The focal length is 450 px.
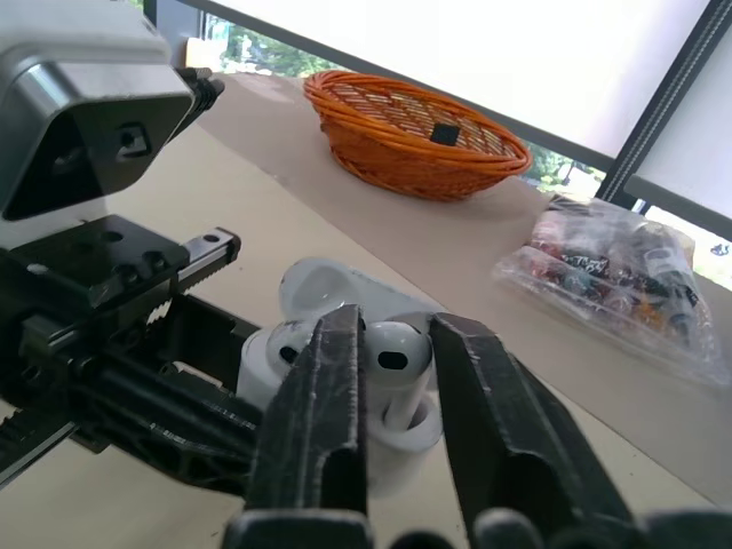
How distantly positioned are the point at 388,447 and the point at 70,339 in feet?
0.263

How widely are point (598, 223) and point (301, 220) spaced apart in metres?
0.289

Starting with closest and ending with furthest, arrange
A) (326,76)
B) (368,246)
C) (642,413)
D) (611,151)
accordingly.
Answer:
(642,413)
(368,246)
(326,76)
(611,151)

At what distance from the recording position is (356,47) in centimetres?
93.2

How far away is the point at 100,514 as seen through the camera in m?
0.164

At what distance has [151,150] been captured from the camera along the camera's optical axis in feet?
0.383

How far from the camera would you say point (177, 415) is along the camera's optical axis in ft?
0.343

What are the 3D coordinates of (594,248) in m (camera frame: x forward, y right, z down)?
(0.391, 0.200, -0.024)

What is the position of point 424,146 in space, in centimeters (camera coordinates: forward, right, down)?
(41.2, 5.3, -11.9)

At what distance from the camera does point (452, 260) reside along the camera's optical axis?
399 mm

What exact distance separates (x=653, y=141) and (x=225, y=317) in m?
0.721

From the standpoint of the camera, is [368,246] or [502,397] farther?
[368,246]

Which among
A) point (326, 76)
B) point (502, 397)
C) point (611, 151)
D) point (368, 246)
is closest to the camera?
point (502, 397)

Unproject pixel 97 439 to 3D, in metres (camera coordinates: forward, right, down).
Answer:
(0.116, -0.071, 0.043)

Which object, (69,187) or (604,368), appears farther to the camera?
(604,368)

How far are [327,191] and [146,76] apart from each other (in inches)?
13.57

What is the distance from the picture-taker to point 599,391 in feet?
0.993

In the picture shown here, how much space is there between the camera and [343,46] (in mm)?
946

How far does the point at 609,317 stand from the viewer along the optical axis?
350mm

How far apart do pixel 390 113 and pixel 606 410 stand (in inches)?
18.26

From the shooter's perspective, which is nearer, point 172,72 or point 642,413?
point 172,72

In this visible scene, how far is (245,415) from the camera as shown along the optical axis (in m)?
0.106

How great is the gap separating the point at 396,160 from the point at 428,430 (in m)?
0.355
